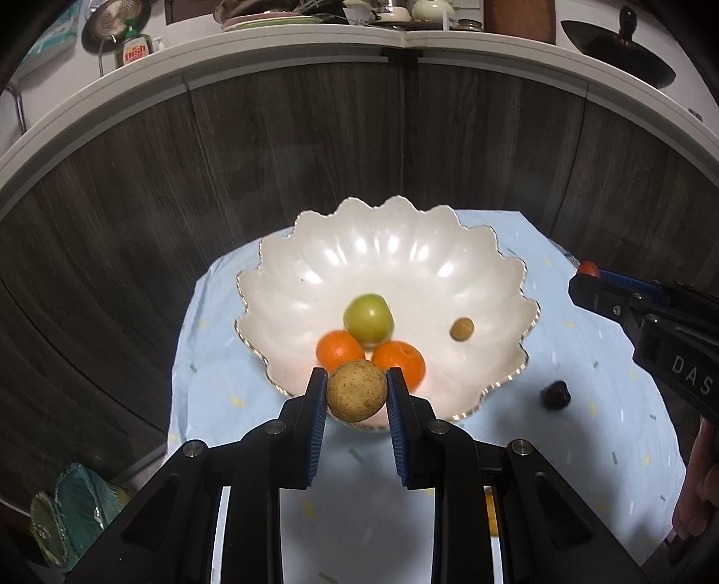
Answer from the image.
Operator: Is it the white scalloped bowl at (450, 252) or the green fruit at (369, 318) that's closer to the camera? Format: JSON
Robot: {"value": "green fruit"}
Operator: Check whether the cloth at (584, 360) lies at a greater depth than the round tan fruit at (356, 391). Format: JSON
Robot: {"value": true}
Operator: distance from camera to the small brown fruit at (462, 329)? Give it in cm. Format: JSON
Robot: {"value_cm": 25.3}
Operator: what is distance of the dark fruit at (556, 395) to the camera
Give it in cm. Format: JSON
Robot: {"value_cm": 19.7}
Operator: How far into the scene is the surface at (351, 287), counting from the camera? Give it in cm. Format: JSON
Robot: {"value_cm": 32.1}
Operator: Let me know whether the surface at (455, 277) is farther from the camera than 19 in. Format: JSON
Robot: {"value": false}
